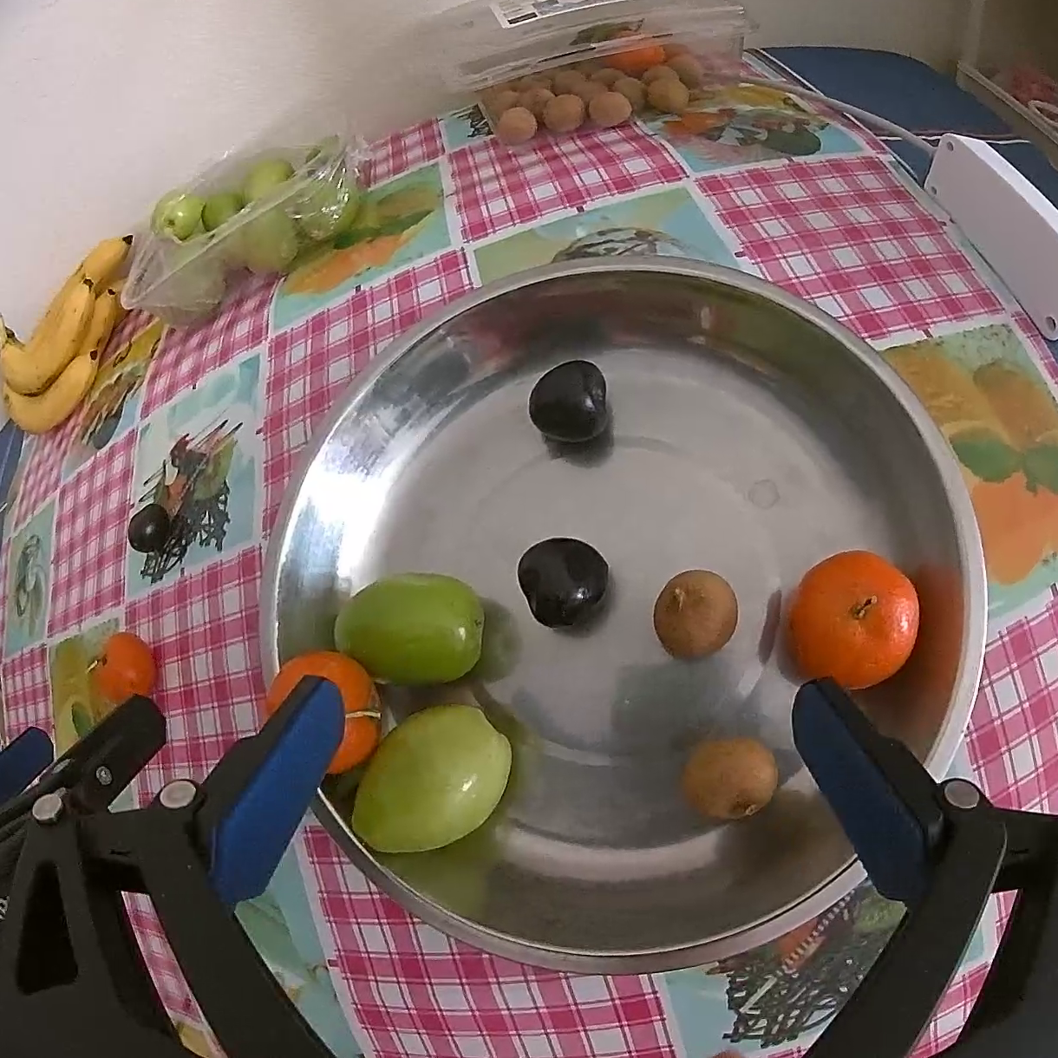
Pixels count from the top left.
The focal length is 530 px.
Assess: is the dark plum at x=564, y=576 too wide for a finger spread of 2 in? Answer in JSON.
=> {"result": false}
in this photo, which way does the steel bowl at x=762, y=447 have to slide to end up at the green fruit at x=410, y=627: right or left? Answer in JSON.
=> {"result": "left"}
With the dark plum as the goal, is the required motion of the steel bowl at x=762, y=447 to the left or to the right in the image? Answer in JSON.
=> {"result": "left"}
